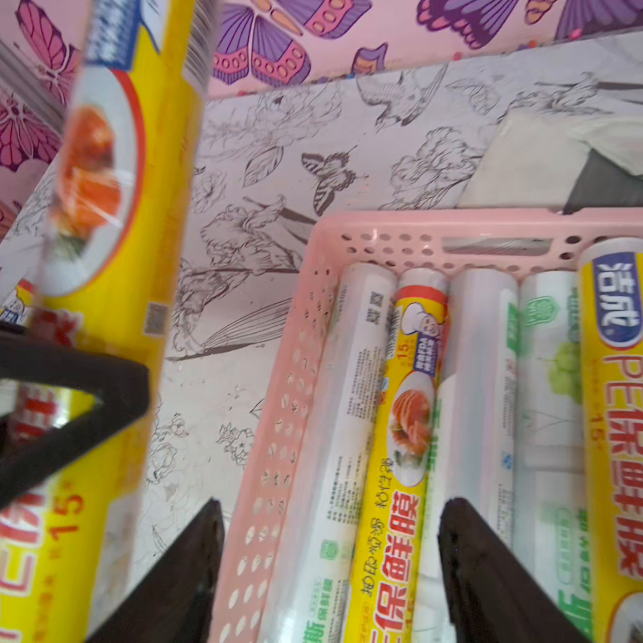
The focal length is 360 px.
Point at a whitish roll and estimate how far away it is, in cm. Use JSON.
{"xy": [308, 588], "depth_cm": 20.8}
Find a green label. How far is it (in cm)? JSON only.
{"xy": [541, 309], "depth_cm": 23.6}
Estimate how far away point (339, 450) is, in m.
0.234
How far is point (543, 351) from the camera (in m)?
0.225
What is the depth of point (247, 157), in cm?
46.4
